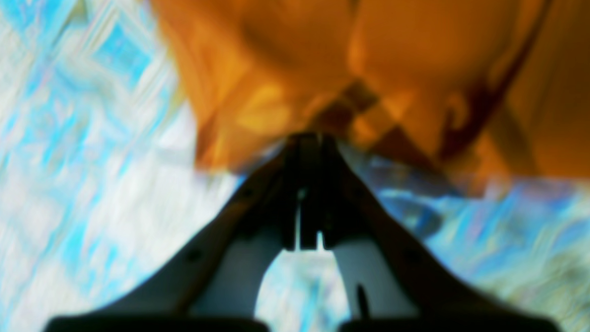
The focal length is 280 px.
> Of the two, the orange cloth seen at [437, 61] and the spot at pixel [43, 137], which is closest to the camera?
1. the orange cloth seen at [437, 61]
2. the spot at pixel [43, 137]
1. the orange cloth seen at [437, 61]
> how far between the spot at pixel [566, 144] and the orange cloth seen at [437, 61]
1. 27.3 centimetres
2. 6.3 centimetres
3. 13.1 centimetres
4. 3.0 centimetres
2. 6.3 centimetres
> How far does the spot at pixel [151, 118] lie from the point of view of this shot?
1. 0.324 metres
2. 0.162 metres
2. 0.162 metres
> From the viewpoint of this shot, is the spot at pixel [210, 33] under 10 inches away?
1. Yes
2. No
1. Yes
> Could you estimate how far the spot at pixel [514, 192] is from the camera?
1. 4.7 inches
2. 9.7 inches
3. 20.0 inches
1. 4.7 inches
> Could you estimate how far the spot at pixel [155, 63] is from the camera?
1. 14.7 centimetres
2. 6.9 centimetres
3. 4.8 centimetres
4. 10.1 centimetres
1. 14.7 centimetres
